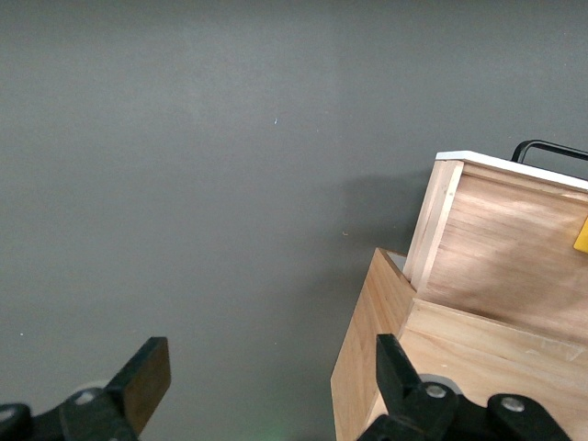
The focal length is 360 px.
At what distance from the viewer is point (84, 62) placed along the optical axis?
529 millimetres

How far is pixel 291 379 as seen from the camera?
0.637 meters

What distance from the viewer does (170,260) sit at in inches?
23.38

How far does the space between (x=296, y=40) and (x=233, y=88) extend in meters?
0.114

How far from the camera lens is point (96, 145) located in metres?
0.555

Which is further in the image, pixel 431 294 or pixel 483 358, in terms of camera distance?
pixel 431 294

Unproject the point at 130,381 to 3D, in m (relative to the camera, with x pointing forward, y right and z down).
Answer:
(0.116, -0.055, 0.052)

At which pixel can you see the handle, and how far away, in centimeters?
(551, 149), 39.5 centimeters

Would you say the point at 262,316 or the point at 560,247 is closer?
the point at 560,247

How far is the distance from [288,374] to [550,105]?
603 mm

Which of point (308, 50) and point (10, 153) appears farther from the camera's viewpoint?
point (10, 153)

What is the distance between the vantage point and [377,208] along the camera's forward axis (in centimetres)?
56.4

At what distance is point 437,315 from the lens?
372 mm

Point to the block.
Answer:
(582, 235)

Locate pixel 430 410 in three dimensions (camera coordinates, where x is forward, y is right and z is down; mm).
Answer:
(97, 37, 51)

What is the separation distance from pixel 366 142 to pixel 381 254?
171mm

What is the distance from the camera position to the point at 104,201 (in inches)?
22.63

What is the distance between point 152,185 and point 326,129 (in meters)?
0.289

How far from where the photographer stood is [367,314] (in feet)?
1.704
